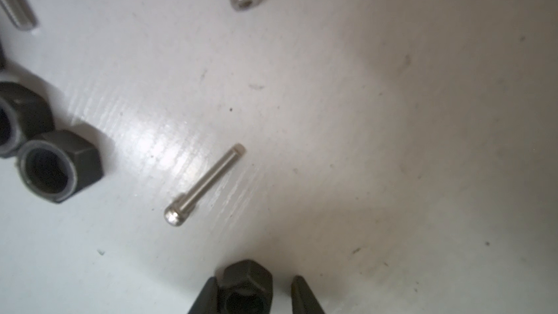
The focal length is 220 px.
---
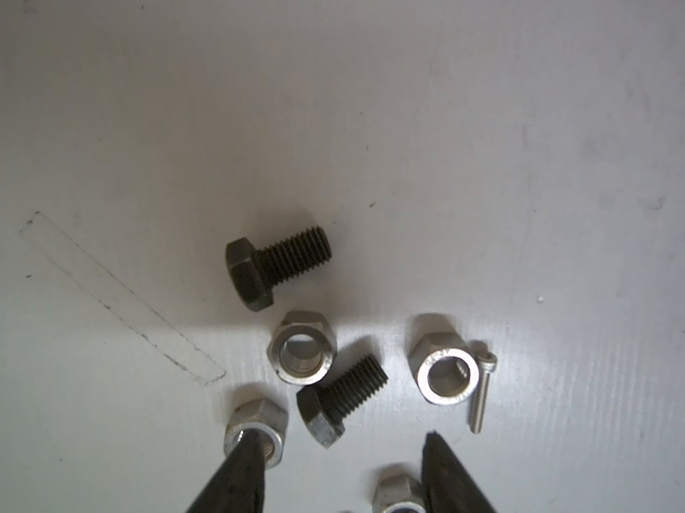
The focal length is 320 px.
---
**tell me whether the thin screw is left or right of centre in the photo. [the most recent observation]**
Right.

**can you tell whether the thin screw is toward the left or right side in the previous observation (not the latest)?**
Left.

